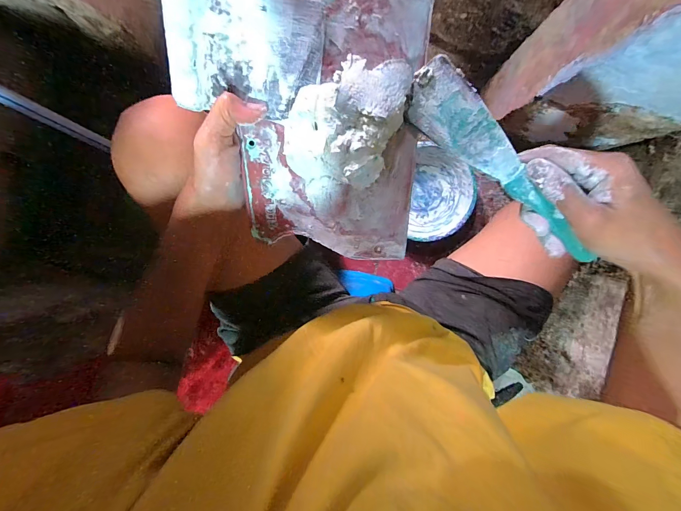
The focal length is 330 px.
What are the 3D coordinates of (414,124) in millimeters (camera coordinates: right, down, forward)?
(56, -101, 250)

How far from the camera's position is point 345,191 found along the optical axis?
0.920 feet

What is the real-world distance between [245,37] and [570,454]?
45.2 centimetres

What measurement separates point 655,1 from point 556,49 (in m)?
0.15

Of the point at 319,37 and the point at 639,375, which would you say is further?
the point at 639,375

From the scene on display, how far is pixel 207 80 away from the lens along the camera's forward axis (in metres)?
0.23

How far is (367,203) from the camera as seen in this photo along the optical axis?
289 mm

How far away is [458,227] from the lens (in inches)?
27.15

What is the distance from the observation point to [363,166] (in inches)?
9.88

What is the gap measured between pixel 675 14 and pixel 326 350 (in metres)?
0.40

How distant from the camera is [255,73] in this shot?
0.23 meters

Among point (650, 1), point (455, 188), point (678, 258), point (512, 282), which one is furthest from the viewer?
point (455, 188)

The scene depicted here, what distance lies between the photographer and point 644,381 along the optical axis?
27.9 cm

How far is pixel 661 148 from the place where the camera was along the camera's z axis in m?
0.44

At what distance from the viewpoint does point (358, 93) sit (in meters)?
0.23

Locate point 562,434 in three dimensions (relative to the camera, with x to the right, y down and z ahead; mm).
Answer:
(223, 180, 332)

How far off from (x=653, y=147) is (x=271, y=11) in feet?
1.76

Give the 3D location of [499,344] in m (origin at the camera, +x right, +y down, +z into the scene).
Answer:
(0.238, 0.133, 0.491)

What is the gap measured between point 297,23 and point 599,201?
0.24m

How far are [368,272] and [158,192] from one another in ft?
1.76

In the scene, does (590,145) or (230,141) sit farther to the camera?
(590,145)

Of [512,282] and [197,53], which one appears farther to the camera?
[512,282]

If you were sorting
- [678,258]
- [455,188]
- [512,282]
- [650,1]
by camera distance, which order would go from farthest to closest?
1. [455,188]
2. [512,282]
3. [650,1]
4. [678,258]
